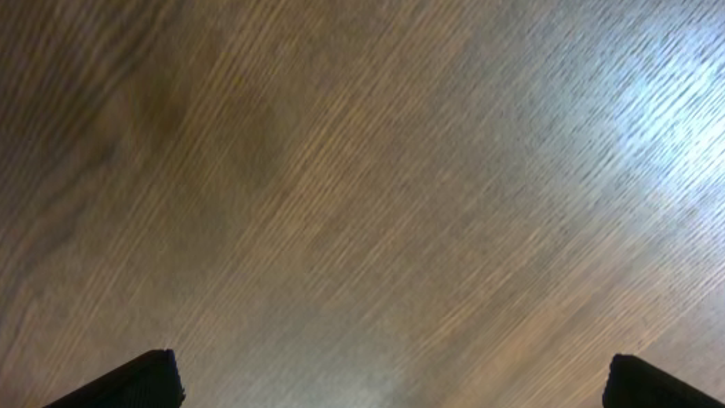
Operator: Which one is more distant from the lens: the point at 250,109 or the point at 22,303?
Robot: The point at 22,303
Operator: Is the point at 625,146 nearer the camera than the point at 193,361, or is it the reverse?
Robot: The point at 625,146
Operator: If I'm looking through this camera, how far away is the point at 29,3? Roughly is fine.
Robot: ~187 mm
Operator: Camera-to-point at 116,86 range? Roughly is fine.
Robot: ~198 mm
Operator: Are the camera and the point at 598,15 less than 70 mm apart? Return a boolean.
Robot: False
